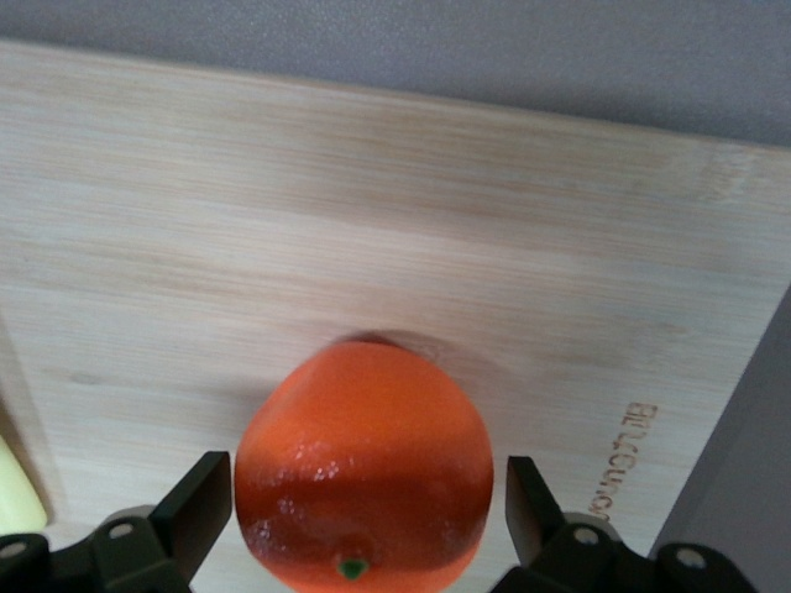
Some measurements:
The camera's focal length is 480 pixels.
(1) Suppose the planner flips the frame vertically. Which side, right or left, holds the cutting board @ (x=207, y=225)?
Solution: left
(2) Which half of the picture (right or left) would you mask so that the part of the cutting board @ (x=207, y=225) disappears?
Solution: left
